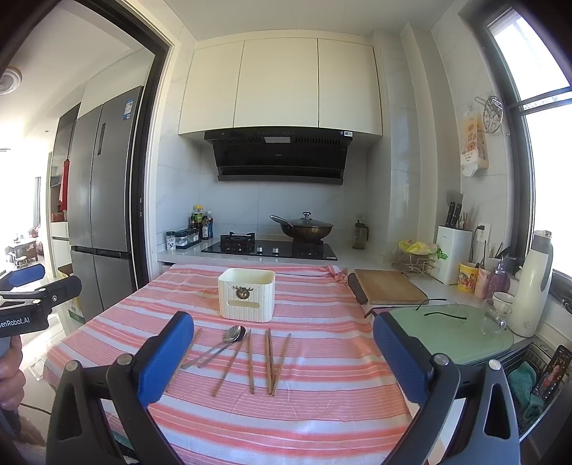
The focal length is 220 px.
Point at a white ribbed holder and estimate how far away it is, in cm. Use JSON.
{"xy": [245, 291], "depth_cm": 60.9}
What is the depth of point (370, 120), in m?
1.063
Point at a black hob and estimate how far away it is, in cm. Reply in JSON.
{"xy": [233, 244], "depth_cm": 131.9}
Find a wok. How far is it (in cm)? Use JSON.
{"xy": [306, 230], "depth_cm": 120.3}
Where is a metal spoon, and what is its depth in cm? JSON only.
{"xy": [233, 331], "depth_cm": 54.1}
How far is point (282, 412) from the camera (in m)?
0.309
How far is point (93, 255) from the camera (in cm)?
112.1
